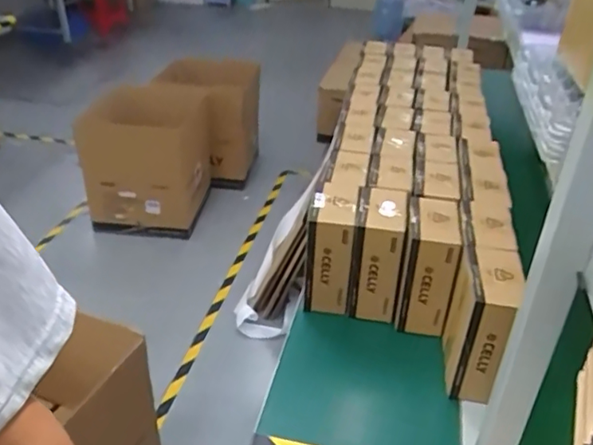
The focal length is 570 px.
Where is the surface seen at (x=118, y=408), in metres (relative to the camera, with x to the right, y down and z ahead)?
(-0.422, 0.441, 1.357)

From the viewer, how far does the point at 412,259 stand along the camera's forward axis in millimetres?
1006

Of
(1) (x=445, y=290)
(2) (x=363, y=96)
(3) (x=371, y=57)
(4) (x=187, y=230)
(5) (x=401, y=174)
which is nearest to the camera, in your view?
(1) (x=445, y=290)

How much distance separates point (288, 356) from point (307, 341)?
5.0cm

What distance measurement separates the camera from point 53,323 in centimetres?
40.6

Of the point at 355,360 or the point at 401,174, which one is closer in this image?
the point at 355,360

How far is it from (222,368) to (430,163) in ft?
4.009

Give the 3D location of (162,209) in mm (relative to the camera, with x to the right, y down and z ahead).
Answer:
(-632, -62, 2710)

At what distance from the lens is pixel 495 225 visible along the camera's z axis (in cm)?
100.7

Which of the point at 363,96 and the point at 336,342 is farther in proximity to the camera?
the point at 363,96

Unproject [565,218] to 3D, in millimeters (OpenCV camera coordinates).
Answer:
(323, -4, 687)

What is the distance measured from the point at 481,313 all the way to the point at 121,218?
2263mm

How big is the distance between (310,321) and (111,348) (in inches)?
20.50

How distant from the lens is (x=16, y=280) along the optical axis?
1.244 feet

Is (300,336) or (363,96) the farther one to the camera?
(363,96)

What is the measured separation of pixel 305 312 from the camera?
1118 mm

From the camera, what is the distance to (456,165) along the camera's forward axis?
1240 mm

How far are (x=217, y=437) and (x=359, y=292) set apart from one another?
958mm

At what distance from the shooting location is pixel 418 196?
1.115m

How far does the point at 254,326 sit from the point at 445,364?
1325 millimetres

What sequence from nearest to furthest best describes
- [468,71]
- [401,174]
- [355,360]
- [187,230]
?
1. [355,360]
2. [401,174]
3. [468,71]
4. [187,230]

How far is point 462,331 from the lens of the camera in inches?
38.27

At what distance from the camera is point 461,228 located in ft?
3.325
